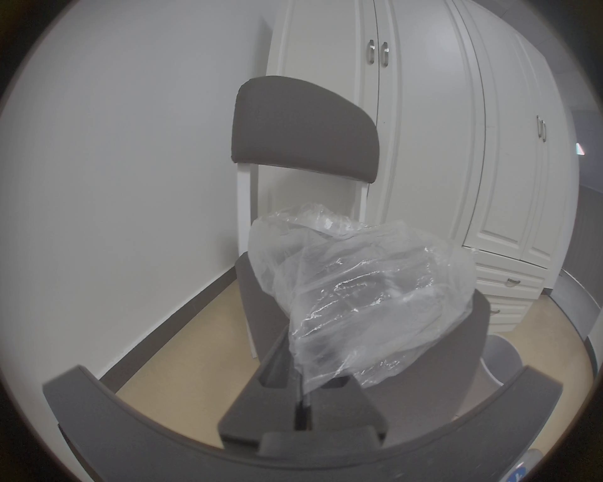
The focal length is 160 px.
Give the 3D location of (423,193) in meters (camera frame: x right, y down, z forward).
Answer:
(0.389, -0.154, 0.434)

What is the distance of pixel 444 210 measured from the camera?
0.43m

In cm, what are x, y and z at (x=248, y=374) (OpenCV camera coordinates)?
(-17.4, 43.5, 42.3)

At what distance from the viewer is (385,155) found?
0.43 meters

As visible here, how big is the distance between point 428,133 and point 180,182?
2.737 feet

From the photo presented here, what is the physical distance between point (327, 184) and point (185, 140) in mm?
530

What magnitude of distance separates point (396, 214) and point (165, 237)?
0.78m

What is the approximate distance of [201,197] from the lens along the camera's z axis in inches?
22.92

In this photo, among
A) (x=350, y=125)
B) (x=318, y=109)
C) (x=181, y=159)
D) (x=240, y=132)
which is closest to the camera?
(x=240, y=132)

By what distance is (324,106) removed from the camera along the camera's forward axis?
11.41 inches

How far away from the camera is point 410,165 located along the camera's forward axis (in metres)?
0.42

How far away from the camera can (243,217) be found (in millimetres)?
305

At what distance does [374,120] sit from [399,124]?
0.08 meters

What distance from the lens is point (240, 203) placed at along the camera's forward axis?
296mm

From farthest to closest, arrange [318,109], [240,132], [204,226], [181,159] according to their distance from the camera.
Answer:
[204,226] > [181,159] > [318,109] > [240,132]

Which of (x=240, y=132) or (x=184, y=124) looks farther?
(x=184, y=124)

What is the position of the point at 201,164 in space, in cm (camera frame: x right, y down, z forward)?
(-39.4, -30.2, 54.1)

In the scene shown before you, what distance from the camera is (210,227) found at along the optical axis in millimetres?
661

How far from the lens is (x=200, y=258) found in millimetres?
625

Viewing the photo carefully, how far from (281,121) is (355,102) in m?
0.33

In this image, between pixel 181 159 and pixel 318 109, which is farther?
pixel 181 159

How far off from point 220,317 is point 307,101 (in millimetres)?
811

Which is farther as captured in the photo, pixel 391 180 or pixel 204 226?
pixel 204 226
